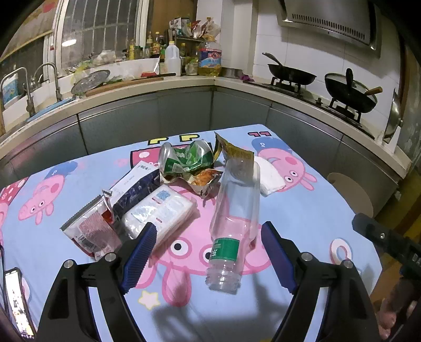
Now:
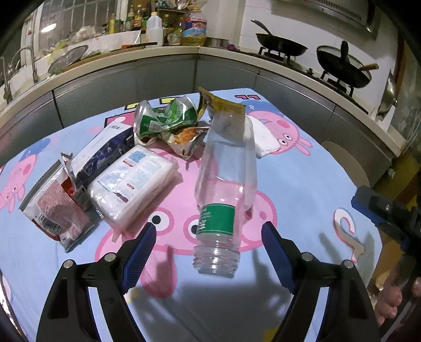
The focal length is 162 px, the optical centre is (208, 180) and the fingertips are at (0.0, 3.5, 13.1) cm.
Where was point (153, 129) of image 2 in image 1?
[175, 170]
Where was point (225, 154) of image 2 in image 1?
[236, 193]
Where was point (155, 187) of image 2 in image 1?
[178, 222]
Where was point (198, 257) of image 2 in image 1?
[209, 276]
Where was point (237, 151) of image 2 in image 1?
[247, 190]
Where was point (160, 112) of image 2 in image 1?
[181, 152]
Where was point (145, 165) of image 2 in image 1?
[170, 203]
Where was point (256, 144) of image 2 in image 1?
[262, 184]
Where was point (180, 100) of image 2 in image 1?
[199, 144]
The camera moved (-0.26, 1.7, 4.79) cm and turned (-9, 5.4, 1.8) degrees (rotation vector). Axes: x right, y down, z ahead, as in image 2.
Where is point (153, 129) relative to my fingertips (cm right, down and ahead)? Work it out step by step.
In image 1: (175, 170)
Lens distortion: too large to triangulate
Estimated depth ≈ 22.3 cm
Right of the camera ≈ -8.3 cm
Down from the camera ≈ -7.7 cm
Offset = (right, down, depth) - fingertips = (-8.3, -7.7, 22.3) - (0.0, 3.5, 13.1) = (-8.3, -11.2, 9.2) cm
Would the fingertips close on that exact spot? no
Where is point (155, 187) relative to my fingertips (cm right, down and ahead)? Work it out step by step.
In image 1: (178, 222)
Lens distortion: too large to triangulate
Estimated depth ≈ 17.0 cm
Right of the camera ≈ -5.8 cm
Down from the camera ≈ 0.8 cm
Offset = (right, down, depth) - fingertips = (-5.8, 0.8, 17.0) - (0.0, 3.5, 13.1) = (-5.8, -2.7, 3.9) cm
Would the fingertips close on that exact spot? no
